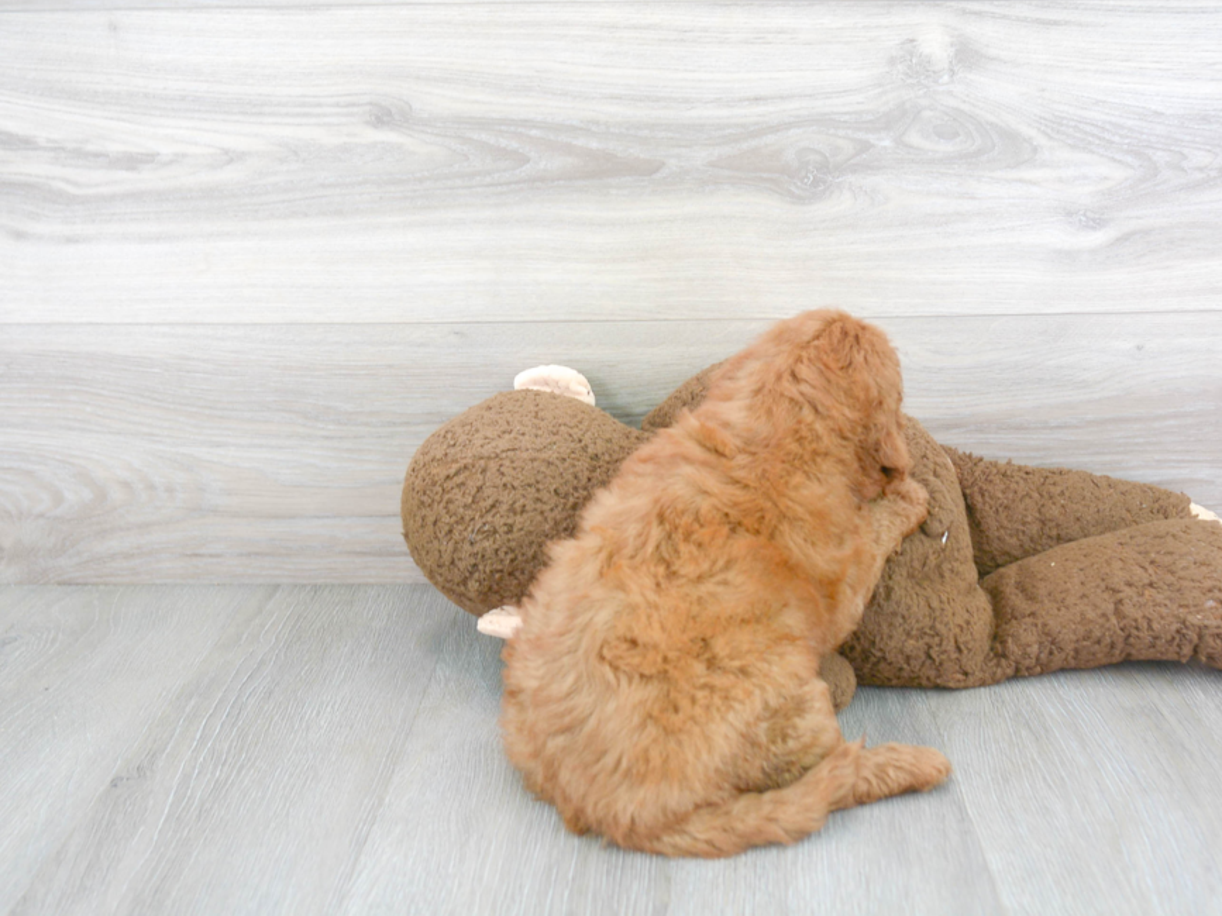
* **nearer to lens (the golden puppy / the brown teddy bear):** the golden puppy
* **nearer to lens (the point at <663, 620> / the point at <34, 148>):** the point at <663, 620>
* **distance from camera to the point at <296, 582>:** 42.3 inches
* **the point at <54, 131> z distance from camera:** 38.0 inches
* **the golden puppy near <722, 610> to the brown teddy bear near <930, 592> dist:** 7.9 inches
